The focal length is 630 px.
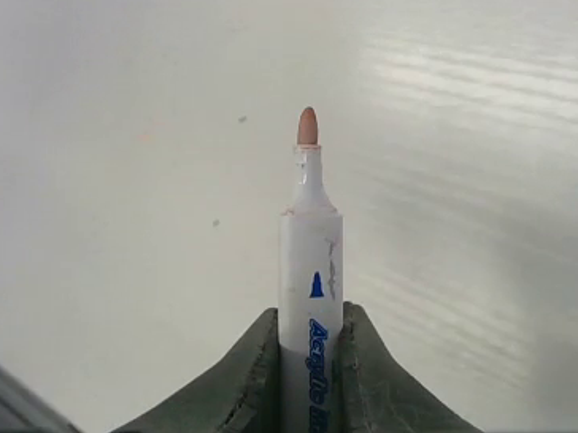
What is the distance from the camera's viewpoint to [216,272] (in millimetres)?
271

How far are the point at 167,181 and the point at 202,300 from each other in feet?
0.186

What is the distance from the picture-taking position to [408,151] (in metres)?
0.213

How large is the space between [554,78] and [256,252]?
131mm

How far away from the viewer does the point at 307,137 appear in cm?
12.9

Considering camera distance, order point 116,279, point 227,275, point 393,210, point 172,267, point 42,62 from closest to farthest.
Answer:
1. point 393,210
2. point 227,275
3. point 172,267
4. point 116,279
5. point 42,62

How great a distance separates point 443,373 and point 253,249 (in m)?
0.093

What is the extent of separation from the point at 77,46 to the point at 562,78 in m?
0.245

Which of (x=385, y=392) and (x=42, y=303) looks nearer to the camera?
(x=385, y=392)

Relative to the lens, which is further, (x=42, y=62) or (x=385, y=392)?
(x=42, y=62)

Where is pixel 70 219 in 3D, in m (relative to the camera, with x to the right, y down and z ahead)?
(-0.113, 0.002, 0.337)

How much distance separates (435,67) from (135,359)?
0.197 metres

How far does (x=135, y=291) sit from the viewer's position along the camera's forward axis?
305 millimetres

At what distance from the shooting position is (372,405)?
85 mm

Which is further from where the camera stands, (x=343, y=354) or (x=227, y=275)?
(x=227, y=275)

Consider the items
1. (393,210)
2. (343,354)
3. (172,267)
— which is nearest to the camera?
(343,354)

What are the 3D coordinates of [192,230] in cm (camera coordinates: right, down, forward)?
(-4.2, 0.7, 27.9)

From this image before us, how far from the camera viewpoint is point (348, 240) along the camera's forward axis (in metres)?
0.229

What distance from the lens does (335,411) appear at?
11.7cm

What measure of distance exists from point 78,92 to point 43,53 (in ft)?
0.129

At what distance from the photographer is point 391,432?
0.075 meters

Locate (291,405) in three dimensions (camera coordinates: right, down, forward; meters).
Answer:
(0.001, 0.035, 0.116)

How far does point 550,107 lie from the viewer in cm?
18.3
